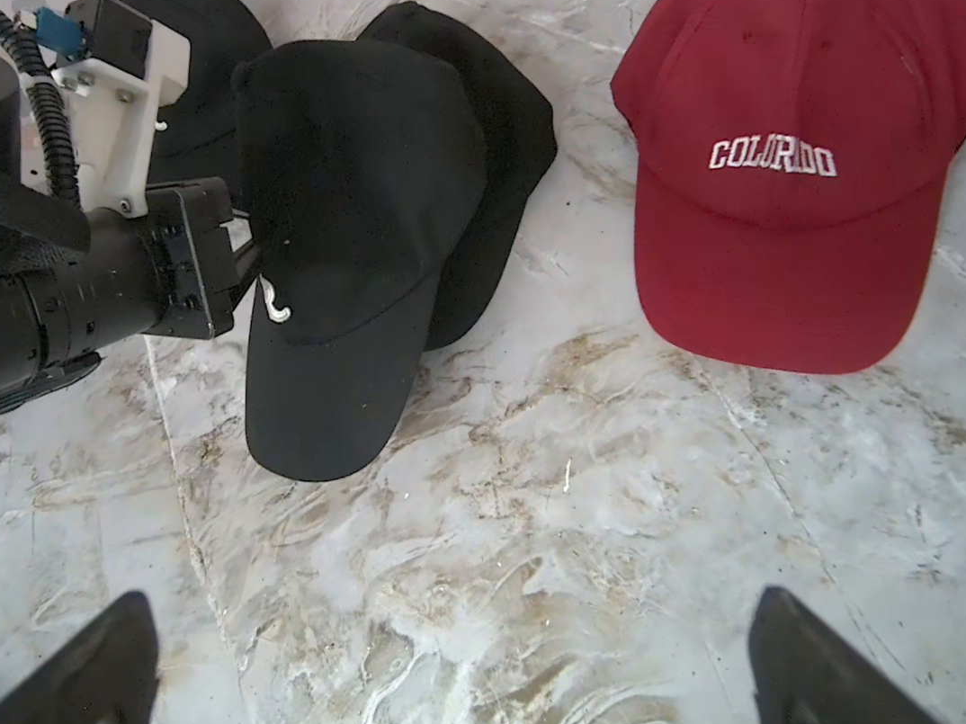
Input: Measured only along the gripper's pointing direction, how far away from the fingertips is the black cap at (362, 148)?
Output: Around 27.7 cm
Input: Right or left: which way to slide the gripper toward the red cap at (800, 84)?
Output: Right
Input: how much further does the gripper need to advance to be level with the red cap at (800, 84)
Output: Around 26.6 cm
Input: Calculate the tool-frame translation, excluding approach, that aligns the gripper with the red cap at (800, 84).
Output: 18.0 cm to the right; 3.1 cm up
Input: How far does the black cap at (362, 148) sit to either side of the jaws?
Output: 5.6 cm to the left
